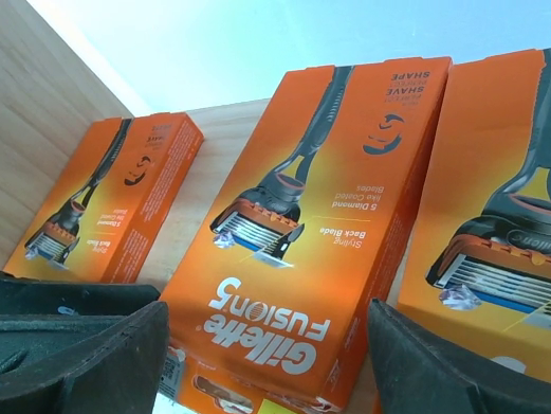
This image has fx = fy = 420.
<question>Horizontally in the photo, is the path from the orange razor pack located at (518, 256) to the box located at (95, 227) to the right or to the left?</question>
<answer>left</answer>
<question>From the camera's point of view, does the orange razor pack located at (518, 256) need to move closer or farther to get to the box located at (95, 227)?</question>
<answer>farther</answer>
